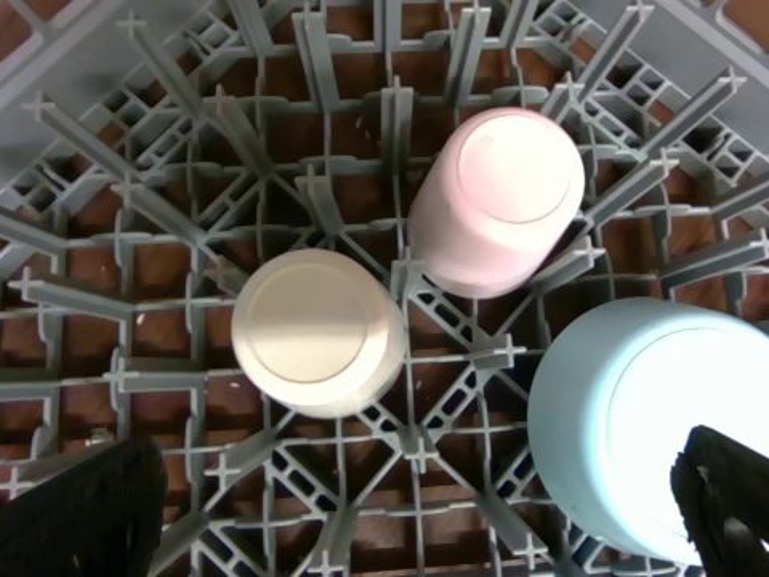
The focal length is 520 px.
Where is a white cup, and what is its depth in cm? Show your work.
Pixel: (318, 330)
Edge pixels: (265, 392), (371, 275)
Size in the image = sqrt((371 - 265)**2 + (392 - 275)**2) = 158 px
True size ~ 5.7 cm
Distance from the camera = focal length * true size / size in the image = 520 * 5.7 / 158 = 18.8 cm
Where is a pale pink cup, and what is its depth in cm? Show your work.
Pixel: (500, 197)
Edge pixels: (436, 164), (554, 243)
Size in the image = sqrt((554 - 436)**2 + (243 - 164)**2) = 142 px
True size ~ 5.7 cm
Distance from the camera = focal length * true size / size in the image = 520 * 5.7 / 142 = 20.9 cm
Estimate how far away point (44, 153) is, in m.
0.291
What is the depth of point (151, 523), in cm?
9.0
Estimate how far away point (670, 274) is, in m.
0.291
